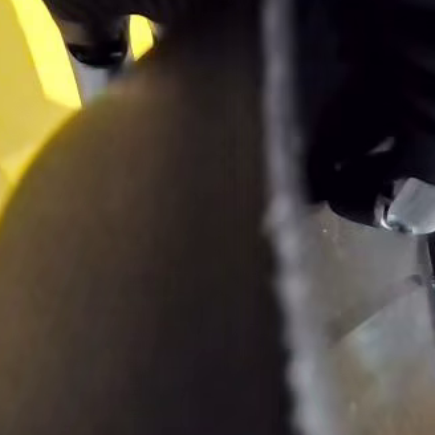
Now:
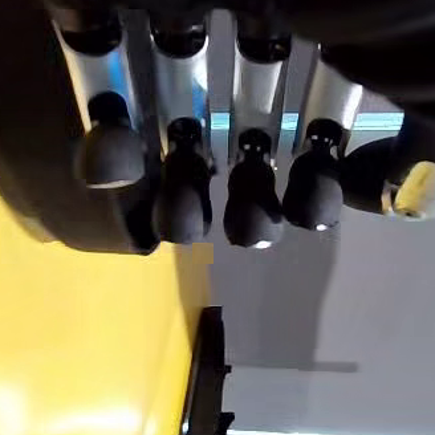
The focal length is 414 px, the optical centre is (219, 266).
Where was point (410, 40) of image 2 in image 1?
on the gripper
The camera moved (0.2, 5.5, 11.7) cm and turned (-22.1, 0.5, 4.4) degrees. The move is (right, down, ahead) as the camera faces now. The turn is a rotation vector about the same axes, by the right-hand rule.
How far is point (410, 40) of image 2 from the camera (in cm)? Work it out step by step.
Match in image 1: it moves with the camera, so can't triangulate
Depth ≈ 5.0 cm
